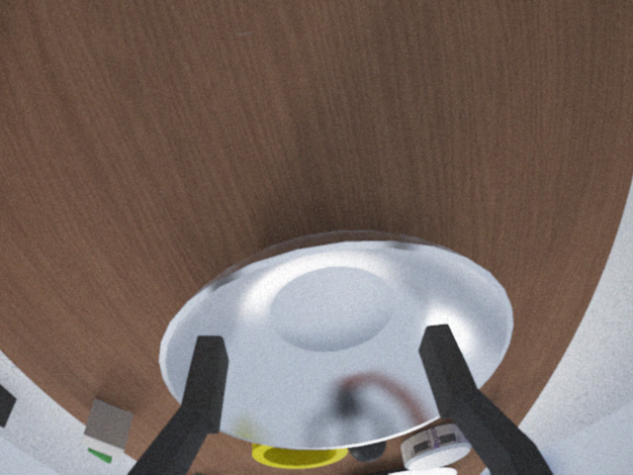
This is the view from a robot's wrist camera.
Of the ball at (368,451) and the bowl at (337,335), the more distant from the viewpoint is the ball.
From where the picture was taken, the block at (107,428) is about twenty-six centimetres away.
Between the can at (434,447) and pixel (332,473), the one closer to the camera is the can at (434,447).
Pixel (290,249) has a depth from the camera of twelve centimetres.
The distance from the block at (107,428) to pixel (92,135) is twenty-nine centimetres.
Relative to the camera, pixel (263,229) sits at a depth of seventeen centimetres.
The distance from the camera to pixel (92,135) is fourteen centimetres.
